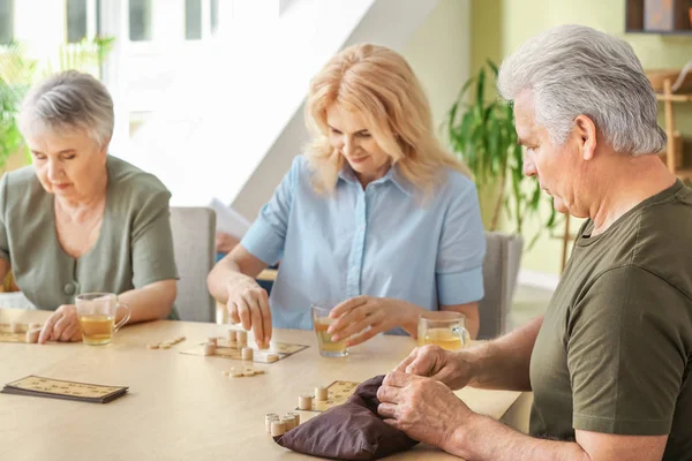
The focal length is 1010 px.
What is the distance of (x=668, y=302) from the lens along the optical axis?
136cm

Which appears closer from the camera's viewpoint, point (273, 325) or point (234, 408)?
point (234, 408)

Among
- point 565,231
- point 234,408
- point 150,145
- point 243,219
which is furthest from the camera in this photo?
point 565,231

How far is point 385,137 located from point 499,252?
0.46 m

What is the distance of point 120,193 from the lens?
271 cm

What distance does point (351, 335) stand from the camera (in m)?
2.16

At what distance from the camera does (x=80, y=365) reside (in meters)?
2.06

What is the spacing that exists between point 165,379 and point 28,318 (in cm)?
72

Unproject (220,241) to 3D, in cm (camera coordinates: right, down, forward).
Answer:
(-48, 4, 392)

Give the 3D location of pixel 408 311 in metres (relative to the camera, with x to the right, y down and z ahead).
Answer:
(0.14, 0.18, 2.29)

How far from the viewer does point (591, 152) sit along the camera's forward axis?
1463 millimetres

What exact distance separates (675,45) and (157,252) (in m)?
4.51

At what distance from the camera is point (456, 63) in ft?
23.1

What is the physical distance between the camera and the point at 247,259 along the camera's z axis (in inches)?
109

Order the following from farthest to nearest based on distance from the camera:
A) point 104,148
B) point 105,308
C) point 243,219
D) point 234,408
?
point 243,219
point 104,148
point 105,308
point 234,408

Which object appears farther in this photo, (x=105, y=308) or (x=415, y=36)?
(x=415, y=36)

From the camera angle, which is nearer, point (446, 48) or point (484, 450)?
point (484, 450)

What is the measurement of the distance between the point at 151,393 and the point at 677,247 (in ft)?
3.17

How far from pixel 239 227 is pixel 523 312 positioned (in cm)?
263

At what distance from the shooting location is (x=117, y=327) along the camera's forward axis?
2.31 metres

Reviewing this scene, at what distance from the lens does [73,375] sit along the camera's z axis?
1.99 metres

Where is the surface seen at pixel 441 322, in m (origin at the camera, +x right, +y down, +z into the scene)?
(0.19, 0.18, 2.03)

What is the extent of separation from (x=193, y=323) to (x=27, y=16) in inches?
165
